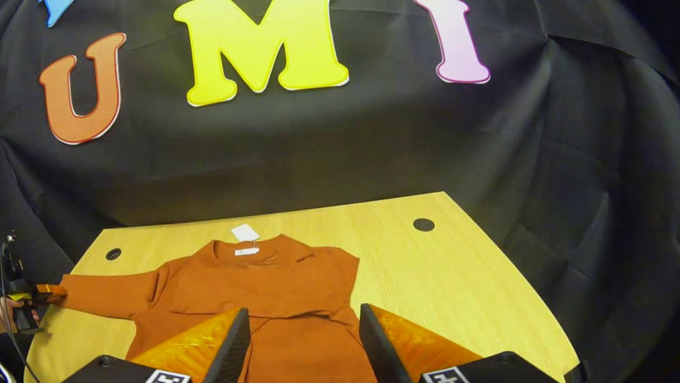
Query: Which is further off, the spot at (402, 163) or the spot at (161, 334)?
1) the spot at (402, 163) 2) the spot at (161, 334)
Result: 1
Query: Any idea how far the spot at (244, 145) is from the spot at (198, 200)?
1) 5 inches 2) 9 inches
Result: 2
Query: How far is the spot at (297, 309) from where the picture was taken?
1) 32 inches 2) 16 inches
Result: 2
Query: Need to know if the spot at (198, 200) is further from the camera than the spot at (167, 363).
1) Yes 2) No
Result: 1
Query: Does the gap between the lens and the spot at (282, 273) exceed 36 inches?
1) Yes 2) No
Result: 2
